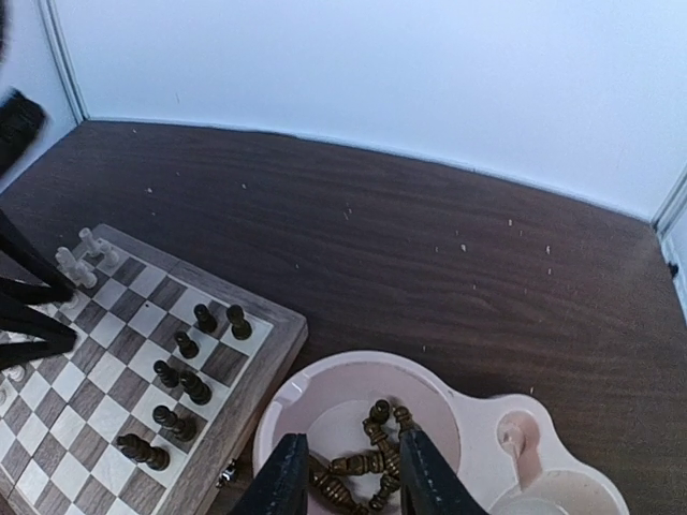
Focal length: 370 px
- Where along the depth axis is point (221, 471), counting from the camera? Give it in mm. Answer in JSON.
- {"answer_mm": 214}
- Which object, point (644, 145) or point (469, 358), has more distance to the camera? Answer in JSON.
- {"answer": "point (644, 145)"}
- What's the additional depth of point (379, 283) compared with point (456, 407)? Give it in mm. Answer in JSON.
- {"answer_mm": 133}
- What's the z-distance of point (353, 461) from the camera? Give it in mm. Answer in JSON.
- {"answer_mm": 229}
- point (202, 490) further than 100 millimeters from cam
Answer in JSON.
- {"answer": true}
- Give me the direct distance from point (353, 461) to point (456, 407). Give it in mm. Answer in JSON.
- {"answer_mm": 82}
